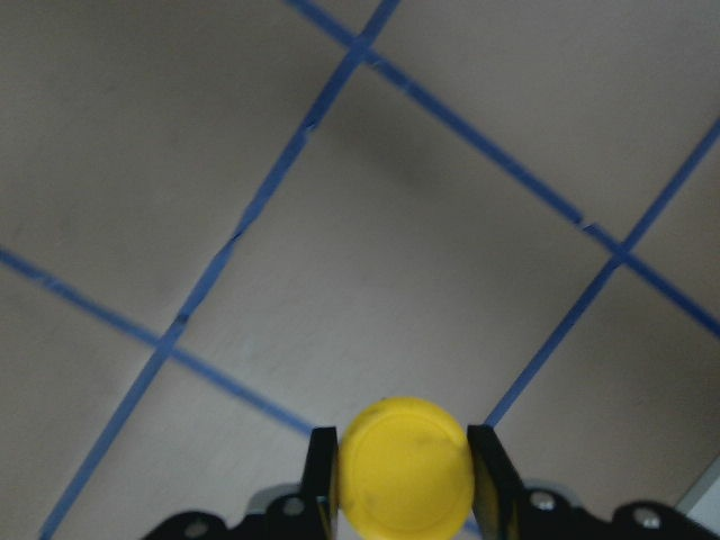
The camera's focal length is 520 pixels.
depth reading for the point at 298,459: 15.6 in.
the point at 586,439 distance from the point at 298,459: 9.1 in.
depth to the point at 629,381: 16.2 in.
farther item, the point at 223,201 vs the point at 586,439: The point at 586,439.
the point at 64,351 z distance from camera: 14.2 in.
